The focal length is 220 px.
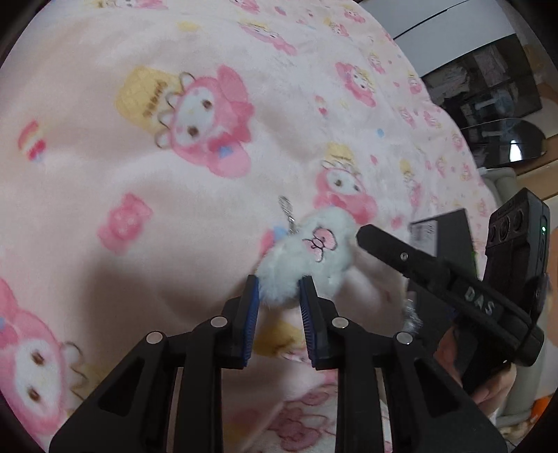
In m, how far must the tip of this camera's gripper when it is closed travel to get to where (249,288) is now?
0.03

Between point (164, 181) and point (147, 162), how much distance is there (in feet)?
0.05

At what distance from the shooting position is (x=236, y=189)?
0.443ft

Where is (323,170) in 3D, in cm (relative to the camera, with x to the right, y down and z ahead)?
(4.4, -5.3, 19.3)

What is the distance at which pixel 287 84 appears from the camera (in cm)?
16.7

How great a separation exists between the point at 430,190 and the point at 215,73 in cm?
57.2

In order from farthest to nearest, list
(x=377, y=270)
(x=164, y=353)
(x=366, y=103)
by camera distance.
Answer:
1. (x=366, y=103)
2. (x=377, y=270)
3. (x=164, y=353)

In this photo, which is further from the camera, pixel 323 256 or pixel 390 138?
pixel 390 138

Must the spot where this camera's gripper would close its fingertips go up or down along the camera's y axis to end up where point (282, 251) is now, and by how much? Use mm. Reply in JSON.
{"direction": "up", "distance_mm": 20}

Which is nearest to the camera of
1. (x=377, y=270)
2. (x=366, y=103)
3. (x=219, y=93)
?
(x=219, y=93)

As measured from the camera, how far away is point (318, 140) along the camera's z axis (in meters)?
0.20

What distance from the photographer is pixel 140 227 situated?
3.72 inches

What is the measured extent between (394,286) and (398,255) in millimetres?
125

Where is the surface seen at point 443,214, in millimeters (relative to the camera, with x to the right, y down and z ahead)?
(269, -21, 269)

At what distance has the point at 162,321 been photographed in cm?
9.3

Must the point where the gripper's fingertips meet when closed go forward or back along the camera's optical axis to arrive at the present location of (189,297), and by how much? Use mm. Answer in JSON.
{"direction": "back", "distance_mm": 25}

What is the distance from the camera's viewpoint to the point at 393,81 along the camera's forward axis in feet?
1.65

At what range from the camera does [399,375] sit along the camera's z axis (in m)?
0.05

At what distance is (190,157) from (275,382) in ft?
0.52

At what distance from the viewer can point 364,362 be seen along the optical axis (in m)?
0.06

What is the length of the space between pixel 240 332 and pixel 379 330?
176 mm

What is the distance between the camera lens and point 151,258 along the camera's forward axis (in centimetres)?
9.6

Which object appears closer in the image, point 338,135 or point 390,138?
point 338,135

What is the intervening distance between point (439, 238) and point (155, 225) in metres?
0.35

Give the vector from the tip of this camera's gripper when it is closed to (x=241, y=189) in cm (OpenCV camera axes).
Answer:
(-2.3, -6.0, 0.6)

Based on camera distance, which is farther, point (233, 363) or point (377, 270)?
point (377, 270)

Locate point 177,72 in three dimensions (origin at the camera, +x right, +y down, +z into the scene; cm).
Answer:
(-6.6, -10.3, 10.3)
